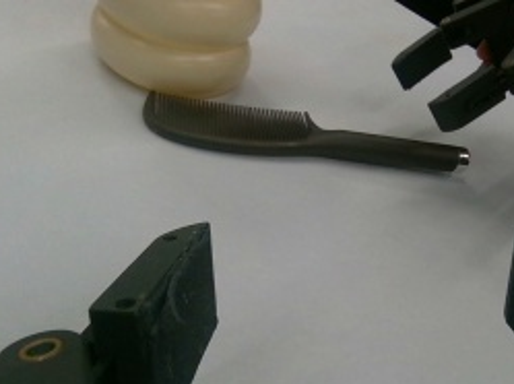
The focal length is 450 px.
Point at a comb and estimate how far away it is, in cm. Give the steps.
Position in the image: (292, 135)
Opposite edges: (144, 116), (467, 159)
Size in the image = √((467 − 144)² + (159 − 116)²) = 326 px
Real size ≈ 21.5 cm
Depth = focal length × real size ÷ size in the image = 450 × 21.5 ÷ 326 = 29.7 cm
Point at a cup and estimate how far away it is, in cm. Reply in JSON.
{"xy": [178, 42], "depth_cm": 26.1}
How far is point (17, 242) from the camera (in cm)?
18.3
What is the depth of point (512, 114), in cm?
45.0
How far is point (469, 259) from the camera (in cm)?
27.1
